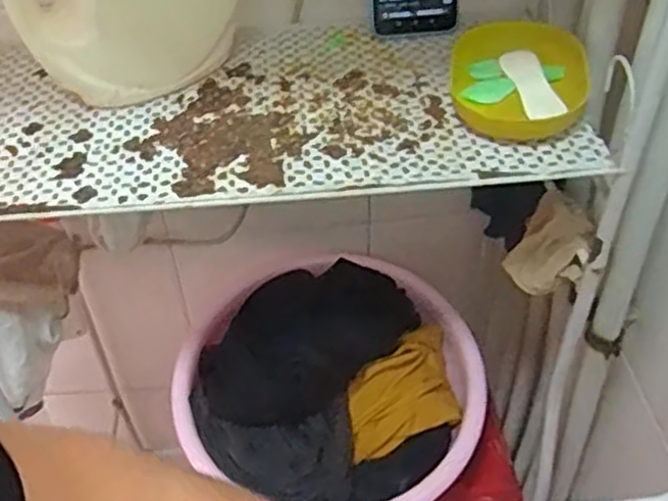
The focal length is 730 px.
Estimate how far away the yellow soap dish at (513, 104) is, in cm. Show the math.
Endpoints: (450, 81), (589, 81)
Real size: about 11.4 cm
Size in pixels = 589 - 450 = 139 px
Distance from the camera = focal length * real size / size in pixels = 730 * 11.4 / 139 = 59.9 cm
